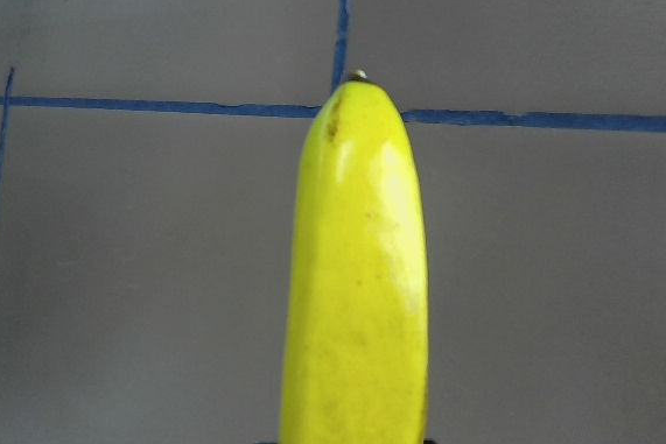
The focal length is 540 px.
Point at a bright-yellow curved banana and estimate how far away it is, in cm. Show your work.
Location: (353, 408)
Edge pixels: (292, 266), (426, 273)
Size in pixels = √((426 - 292)² + (273 - 266)²) = 134 px
True size ≈ 3.1 cm
Depth = focal length × true size / size in pixels = 540 × 3.1 / 134 = 12.5 cm
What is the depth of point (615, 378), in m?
0.32
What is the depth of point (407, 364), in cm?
11.6
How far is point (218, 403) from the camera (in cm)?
45.0
